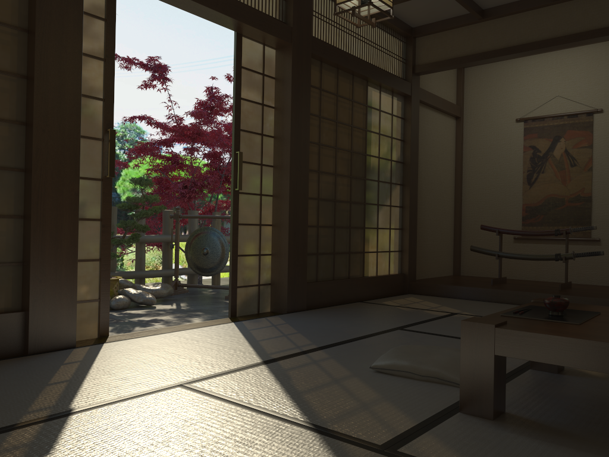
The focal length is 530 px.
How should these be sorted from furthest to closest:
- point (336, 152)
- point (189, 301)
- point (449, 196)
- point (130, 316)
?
point (449, 196) > point (189, 301) > point (336, 152) > point (130, 316)

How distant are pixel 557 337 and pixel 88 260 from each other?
8.59 ft

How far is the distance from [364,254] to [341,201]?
2.22 feet

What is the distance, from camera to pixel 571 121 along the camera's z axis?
6168mm

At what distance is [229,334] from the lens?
342 centimetres

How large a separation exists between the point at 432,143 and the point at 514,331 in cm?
491

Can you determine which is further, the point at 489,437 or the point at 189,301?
the point at 189,301

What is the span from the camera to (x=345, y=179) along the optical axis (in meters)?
5.13

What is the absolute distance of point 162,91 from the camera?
34.1 feet

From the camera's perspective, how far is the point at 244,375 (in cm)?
245

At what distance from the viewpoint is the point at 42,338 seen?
2.83 metres

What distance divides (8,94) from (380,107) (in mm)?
3739

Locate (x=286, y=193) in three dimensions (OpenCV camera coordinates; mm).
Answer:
(-145, -288, 4367)

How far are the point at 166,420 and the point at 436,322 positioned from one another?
261cm

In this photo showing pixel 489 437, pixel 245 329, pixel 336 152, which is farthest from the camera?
pixel 336 152

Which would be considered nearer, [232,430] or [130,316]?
[232,430]

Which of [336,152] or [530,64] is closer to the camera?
[336,152]

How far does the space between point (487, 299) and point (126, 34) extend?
8.26m

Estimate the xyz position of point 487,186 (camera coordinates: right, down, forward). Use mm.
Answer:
(2362, -542, 6812)

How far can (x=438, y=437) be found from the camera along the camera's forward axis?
1.75m

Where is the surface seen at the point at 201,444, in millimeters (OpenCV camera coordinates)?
(-322, 679, 1656)

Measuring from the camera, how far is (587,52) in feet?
20.0

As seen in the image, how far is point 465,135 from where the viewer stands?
7.01m
